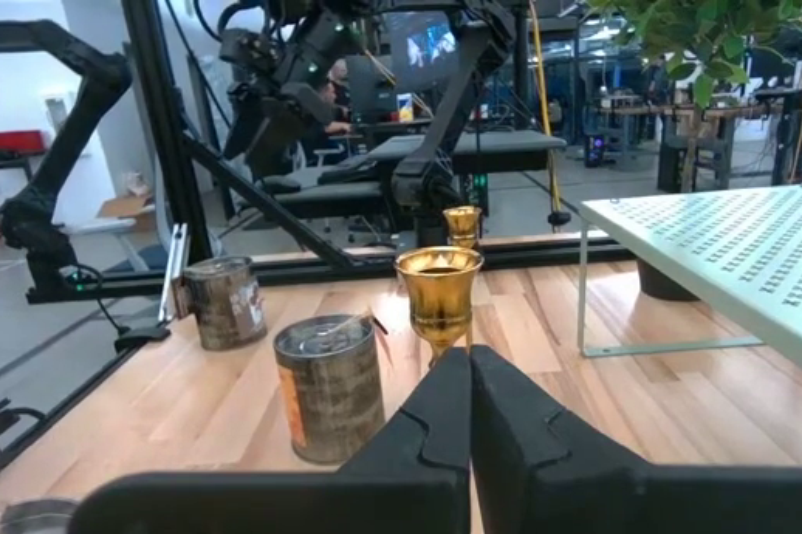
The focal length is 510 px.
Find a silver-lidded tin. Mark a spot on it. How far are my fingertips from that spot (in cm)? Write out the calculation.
Where the fingertips would meet: at (470, 368), depth ≈ 10.9 cm
Silver-lidded tin: at (325, 345), depth ≈ 35.1 cm
Ahead = object depth - fingertip depth = 35.1 - 10.9 = 24.2 cm
Right of the fingertips ≈ -7.7 cm
Down from the fingertips ≈ 2.6 cm
Straight-line distance = √(ahead² + right² + down²) = √(24.2² + (-7.7)² + 2.6²) = 25.5 cm
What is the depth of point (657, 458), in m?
0.351
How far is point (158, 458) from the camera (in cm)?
39.3
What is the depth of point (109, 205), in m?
4.914
